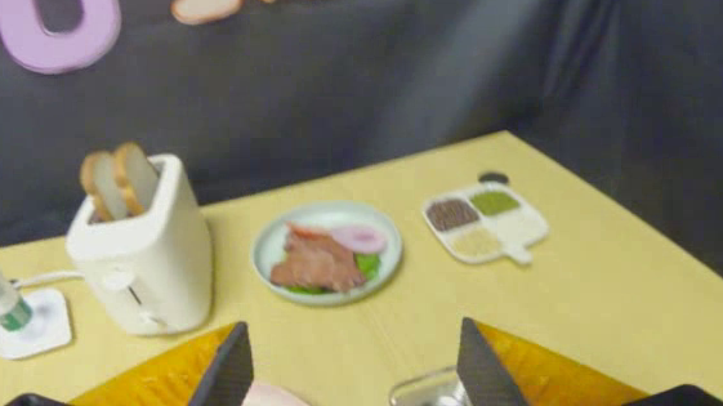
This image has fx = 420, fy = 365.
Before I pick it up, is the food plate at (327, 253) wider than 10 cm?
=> yes
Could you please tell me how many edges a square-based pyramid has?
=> Eight edges
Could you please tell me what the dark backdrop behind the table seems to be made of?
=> It seems to be made of dark fabric.
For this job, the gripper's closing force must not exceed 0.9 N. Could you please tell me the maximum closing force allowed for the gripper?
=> The maximum closing force allowed is 0.9 N.
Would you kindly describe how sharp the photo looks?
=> Soft and slightly blurry
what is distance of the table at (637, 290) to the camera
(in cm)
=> around 44.5 cm
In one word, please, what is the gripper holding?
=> Nothing
